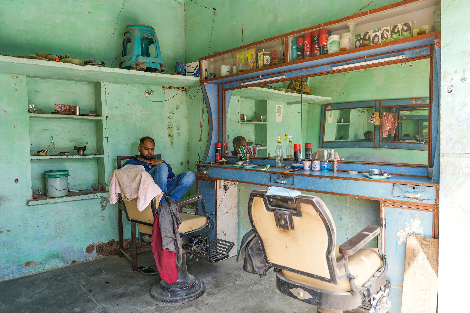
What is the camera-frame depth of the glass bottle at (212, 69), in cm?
375.4
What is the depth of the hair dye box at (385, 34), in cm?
256.2
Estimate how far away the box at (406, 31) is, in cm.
226.8
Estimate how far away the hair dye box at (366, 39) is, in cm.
266.6
